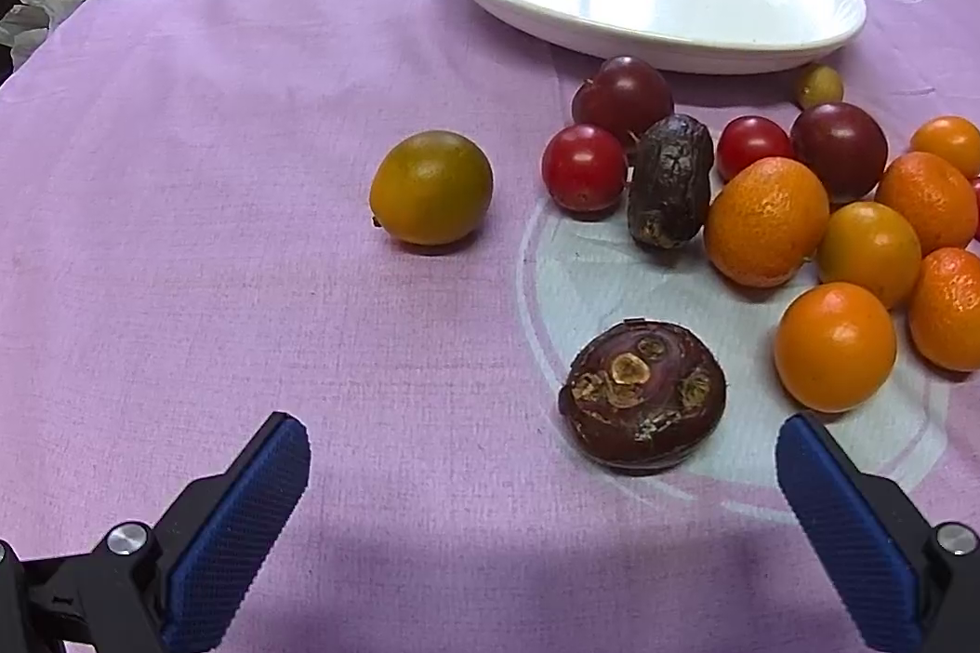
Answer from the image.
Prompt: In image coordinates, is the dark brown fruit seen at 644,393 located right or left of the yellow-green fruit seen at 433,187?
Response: Right.

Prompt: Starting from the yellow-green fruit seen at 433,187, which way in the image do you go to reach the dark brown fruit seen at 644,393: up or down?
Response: Down.

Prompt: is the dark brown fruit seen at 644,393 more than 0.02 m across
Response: Yes.

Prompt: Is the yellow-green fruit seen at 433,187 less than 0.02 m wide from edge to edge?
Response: No.

